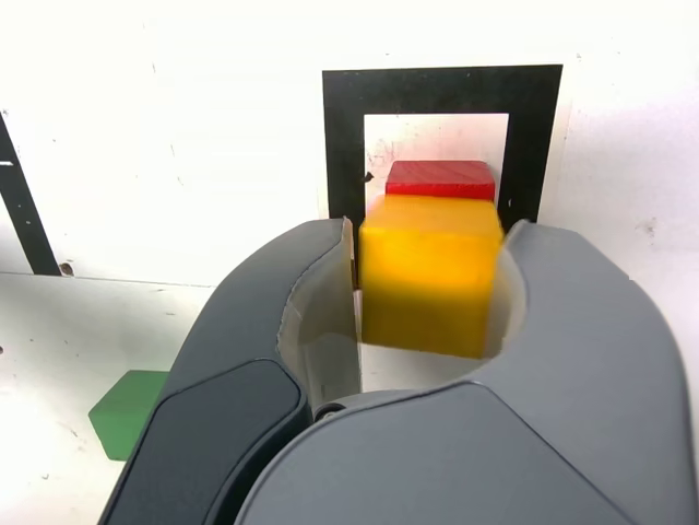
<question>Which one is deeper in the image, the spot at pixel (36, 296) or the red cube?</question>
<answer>The spot at pixel (36, 296).</answer>
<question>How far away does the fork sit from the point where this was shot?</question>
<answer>No fork in this image.</answer>
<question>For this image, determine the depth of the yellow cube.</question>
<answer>4.6 inches.</answer>
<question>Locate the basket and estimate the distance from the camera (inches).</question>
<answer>Not in the image.</answer>
